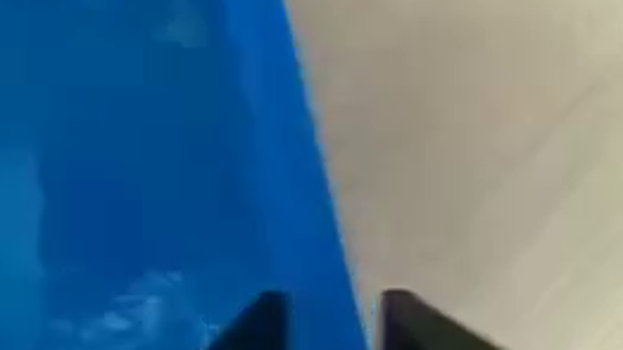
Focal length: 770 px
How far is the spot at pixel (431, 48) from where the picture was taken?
Estimated at 12.3 cm.

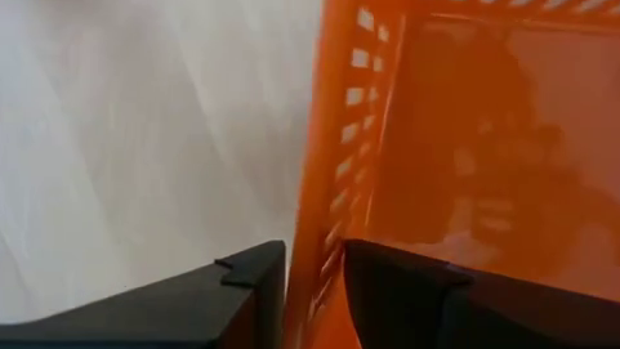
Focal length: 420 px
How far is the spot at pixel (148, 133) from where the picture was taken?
Estimated at 13.7 cm.

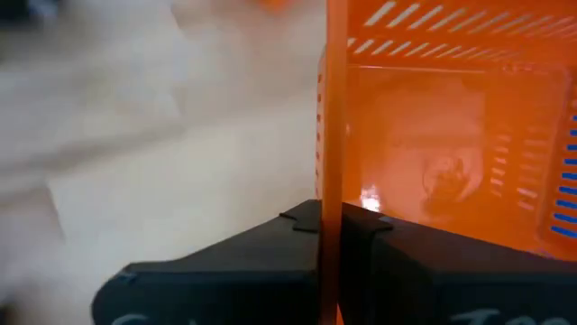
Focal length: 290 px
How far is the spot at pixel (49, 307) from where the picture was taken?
Estimated at 19.9 cm.

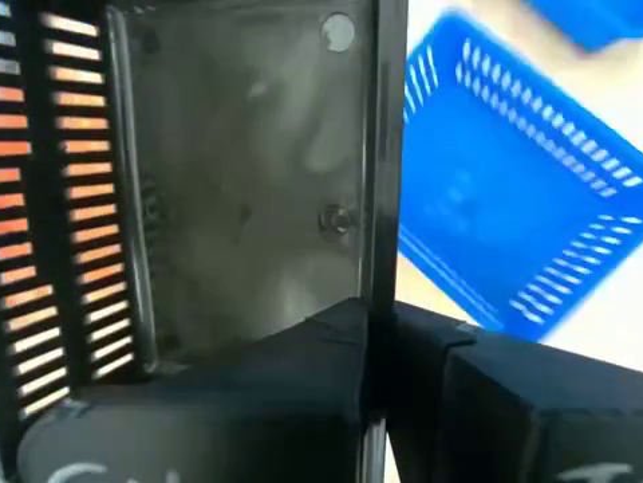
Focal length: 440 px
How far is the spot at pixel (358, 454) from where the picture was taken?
Estimated at 3.6 cm.

